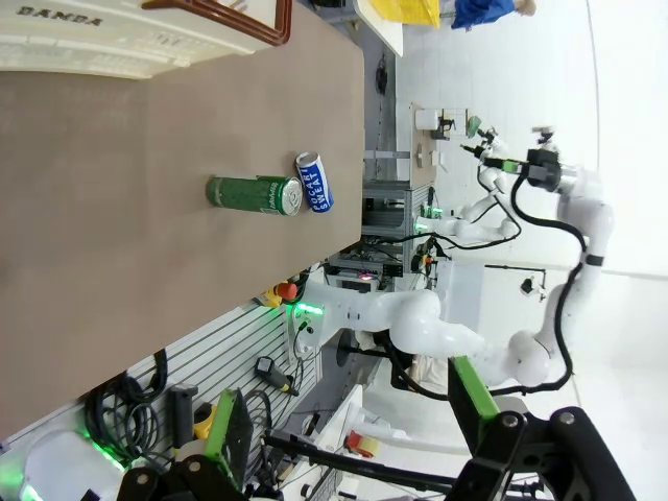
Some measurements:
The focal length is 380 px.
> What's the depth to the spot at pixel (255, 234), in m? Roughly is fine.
0.66 meters
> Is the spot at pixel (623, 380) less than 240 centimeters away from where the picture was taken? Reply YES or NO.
NO
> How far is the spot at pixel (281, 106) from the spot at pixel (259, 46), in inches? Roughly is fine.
15 inches
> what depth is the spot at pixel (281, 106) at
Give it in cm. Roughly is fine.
67 centimeters
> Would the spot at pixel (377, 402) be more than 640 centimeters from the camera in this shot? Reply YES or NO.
NO
